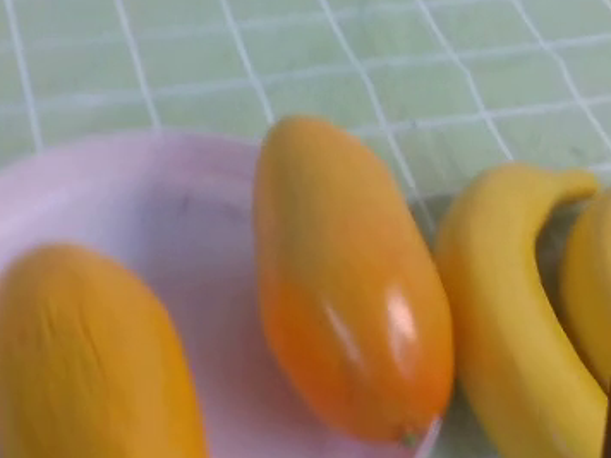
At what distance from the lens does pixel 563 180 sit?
390 millimetres

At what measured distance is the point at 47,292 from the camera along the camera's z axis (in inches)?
11.13

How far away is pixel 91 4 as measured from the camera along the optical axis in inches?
17.99

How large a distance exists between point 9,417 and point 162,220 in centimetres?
12.1

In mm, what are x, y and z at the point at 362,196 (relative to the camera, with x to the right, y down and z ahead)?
(18, -10, 320)

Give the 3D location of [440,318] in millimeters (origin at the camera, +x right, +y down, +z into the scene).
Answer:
(40, 27, 310)

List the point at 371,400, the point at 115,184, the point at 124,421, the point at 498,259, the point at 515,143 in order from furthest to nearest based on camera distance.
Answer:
the point at 515,143
the point at 115,184
the point at 498,259
the point at 371,400
the point at 124,421

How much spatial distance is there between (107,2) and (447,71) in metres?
0.152

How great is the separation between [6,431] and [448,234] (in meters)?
0.163

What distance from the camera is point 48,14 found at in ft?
1.473

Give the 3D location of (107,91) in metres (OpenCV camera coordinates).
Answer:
(-0.080, -0.056, 0.423)

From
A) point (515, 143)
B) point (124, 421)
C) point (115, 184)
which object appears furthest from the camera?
point (515, 143)

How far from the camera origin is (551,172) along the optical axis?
39.2cm

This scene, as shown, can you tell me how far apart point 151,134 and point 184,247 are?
4.5cm

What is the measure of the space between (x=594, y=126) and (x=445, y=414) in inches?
6.44

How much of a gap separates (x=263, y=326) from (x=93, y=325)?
0.091 metres

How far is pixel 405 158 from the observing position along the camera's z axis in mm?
419

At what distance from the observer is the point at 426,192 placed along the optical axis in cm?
40.9

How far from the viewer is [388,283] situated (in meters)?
0.300

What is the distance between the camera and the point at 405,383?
297 millimetres

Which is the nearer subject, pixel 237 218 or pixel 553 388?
pixel 553 388

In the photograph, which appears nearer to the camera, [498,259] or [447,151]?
[498,259]
